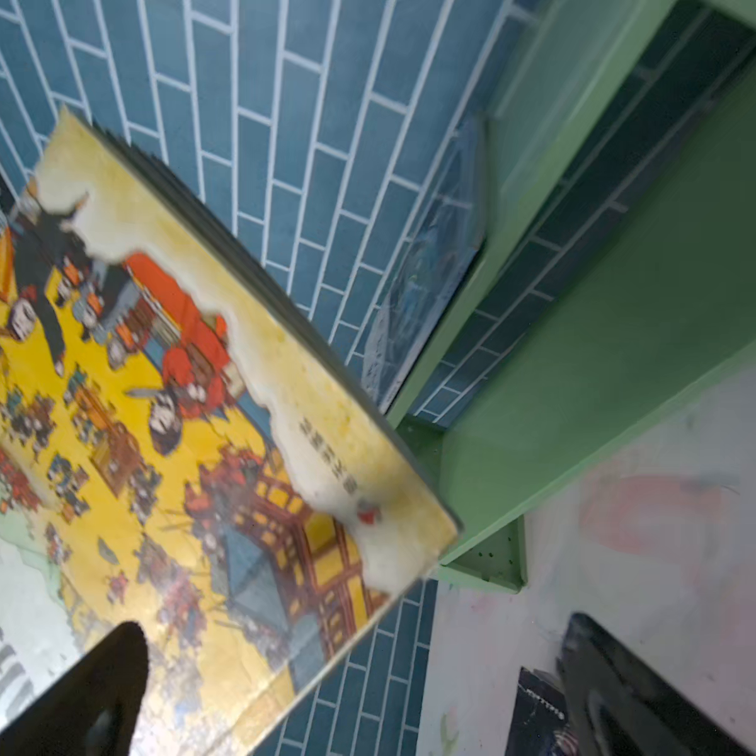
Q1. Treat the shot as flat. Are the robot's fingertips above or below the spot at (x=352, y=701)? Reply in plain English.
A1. In the shot, the robot's fingertips are above the spot at (x=352, y=701).

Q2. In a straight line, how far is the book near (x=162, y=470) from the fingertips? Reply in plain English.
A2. 69 mm away.

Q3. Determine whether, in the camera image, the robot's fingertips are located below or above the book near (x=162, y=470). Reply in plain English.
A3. In the camera image, the robot's fingertips are below the book near (x=162, y=470).

